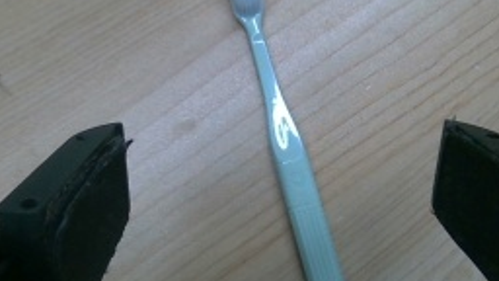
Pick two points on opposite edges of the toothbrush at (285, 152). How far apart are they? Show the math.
Actual span ≈ 1.2 cm
Edge pixels: (274, 156), (304, 148)
Span in pixels = √((304 - 274)² + (156 - 148)²) = 31 px
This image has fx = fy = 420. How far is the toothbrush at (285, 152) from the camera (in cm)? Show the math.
Depth = focal length × actual span / span in pixels = 420 × 1.2 / 31 = 16.3 cm
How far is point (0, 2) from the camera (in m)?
0.175
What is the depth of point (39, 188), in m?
0.069
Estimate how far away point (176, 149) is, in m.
0.165
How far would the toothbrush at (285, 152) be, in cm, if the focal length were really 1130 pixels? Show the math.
Depth = focal length × actual span / span in pixels = 1130 × 1.2 / 31 = 43.7 cm
